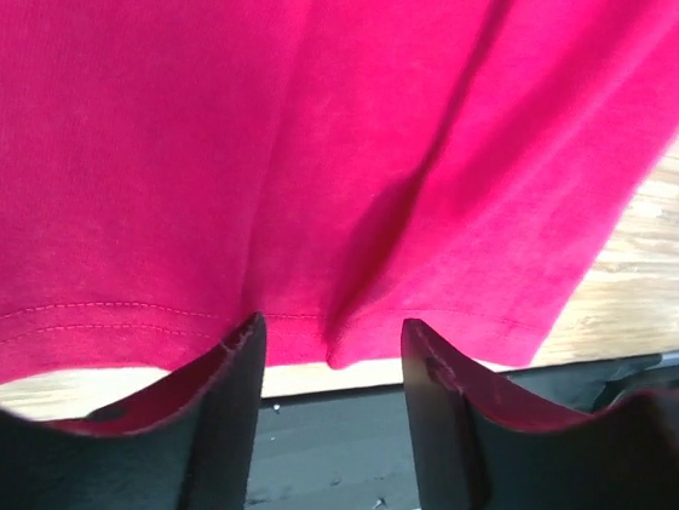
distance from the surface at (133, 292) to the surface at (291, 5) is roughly 0.082 meters
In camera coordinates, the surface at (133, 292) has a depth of 0.127 meters.
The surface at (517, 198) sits 0.160 meters from the camera.
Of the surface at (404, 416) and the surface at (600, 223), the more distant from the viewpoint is the surface at (404, 416).
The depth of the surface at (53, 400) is 0.143 meters.
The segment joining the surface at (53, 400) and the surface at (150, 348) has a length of 0.037 meters.
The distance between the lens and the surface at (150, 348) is 0.137 meters.
